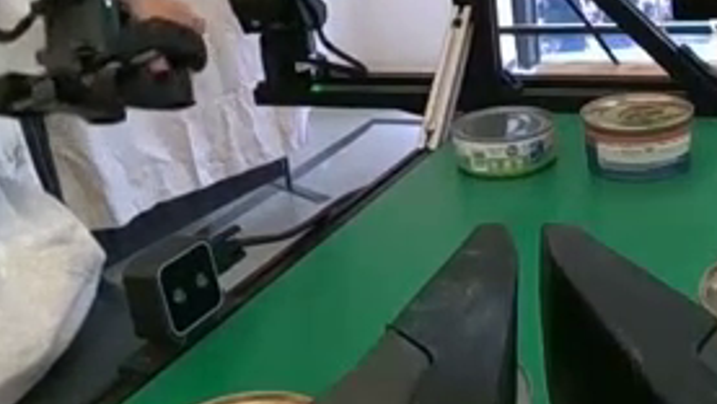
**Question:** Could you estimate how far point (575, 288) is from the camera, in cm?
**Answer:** 8.4cm

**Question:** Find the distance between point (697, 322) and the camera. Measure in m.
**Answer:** 0.074m

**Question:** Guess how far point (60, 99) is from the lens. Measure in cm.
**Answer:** 56.3cm

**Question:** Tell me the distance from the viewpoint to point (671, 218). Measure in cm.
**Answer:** 54.9cm

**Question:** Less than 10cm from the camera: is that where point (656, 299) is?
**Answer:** Yes

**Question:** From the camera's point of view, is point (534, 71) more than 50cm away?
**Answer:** Yes

